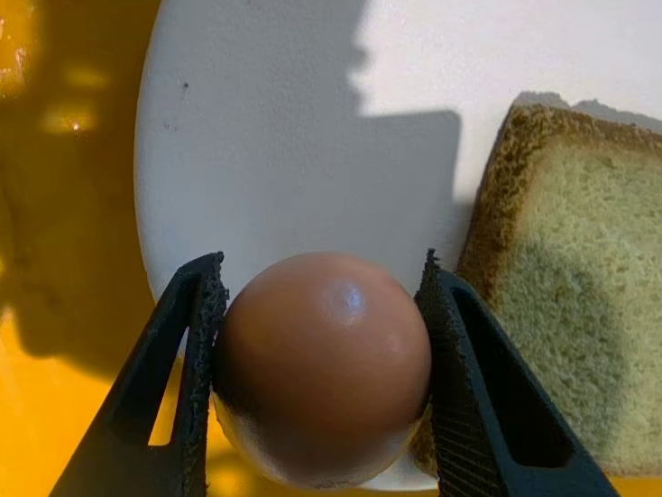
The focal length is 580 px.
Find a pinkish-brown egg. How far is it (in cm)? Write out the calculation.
Pixel: (323, 361)
Opposite edges: (215, 362), (428, 379)
Size in the image = √((428 - 215)² + (379 - 362)²) = 214 px
Physical size ≈ 3.7 cm
Depth = focal length × physical size / size in the image = 580 × 3.7 / 214 = 10.0 cm
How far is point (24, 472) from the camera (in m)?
0.159
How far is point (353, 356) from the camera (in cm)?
9.4
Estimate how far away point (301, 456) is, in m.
0.099
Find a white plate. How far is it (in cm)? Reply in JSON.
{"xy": [271, 145], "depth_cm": 12.9}
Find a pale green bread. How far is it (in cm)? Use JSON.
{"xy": [642, 308], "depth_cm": 16.2}
